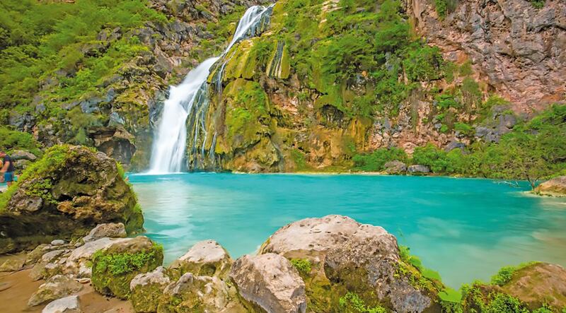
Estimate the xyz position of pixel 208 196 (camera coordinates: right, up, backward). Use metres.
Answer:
(-3.35, -1.81, -11.96)

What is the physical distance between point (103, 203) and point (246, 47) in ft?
85.8

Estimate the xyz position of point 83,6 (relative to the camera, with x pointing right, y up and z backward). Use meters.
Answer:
(-28.24, 21.27, -37.84)

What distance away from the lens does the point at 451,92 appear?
72.1 ft

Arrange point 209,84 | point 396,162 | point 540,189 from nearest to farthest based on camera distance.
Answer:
1. point 540,189
2. point 396,162
3. point 209,84

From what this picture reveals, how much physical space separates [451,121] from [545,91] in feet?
19.3

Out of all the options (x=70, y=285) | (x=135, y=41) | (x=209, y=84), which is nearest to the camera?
(x=70, y=285)

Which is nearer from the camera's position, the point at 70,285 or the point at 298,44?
the point at 70,285

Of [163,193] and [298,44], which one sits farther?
[298,44]

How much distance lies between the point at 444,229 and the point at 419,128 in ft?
60.8

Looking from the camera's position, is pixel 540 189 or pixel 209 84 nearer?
pixel 540 189

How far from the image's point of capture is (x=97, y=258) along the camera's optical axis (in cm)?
322

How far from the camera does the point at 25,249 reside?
458cm

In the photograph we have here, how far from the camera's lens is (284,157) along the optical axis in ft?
81.0

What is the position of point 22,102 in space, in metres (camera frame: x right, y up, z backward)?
(-26.82, 5.55, -27.53)

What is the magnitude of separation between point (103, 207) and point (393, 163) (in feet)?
69.8

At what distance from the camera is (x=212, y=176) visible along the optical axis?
21.0 m

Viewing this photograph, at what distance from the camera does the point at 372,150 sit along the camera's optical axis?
24.5 meters

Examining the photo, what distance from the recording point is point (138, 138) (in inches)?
994

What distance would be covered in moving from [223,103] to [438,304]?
25.3m

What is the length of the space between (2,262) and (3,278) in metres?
0.79

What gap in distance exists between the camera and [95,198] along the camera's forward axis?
5.09m

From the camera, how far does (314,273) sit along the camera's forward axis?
280 centimetres
